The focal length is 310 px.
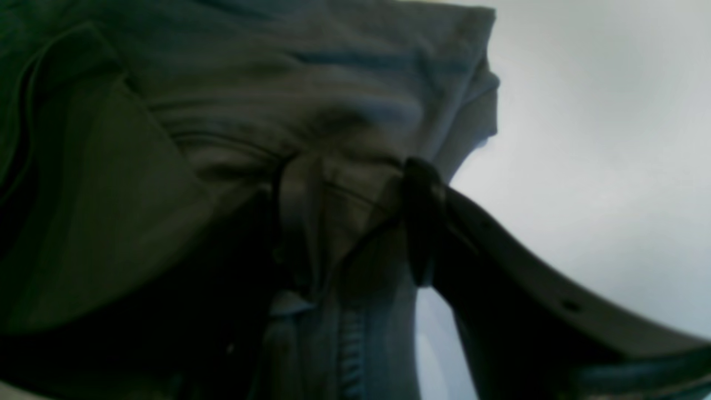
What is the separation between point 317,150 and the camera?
4.99 inches

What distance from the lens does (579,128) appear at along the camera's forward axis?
6.48 inches

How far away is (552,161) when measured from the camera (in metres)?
0.16

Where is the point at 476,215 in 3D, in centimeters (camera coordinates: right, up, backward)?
(3.3, -0.4, -8.3)

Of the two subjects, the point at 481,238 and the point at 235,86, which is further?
the point at 235,86

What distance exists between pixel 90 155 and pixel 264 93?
7.7 cm

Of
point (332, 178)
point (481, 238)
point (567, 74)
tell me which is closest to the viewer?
point (481, 238)

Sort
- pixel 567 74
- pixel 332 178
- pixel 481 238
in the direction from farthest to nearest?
pixel 567 74 → pixel 332 178 → pixel 481 238

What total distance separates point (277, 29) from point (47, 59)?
0.313 ft

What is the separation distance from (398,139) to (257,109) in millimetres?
60

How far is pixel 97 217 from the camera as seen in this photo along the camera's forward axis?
0.12m

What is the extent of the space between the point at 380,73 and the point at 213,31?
7.7cm

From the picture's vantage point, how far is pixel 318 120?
128mm

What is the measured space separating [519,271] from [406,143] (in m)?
0.08

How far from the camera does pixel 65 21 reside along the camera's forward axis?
5.03 inches

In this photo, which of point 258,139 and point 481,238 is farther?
point 258,139

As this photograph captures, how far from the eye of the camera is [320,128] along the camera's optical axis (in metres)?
0.13

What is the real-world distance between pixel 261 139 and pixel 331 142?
29 mm

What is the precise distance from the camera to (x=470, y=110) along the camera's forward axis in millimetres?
142

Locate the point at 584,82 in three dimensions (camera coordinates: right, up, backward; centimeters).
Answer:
(12.8, 6.6, -17.0)

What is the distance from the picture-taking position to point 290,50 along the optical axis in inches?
5.26

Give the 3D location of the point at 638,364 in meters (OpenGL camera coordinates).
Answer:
(0.041, -0.024, -0.044)

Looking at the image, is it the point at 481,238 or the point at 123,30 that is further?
the point at 123,30
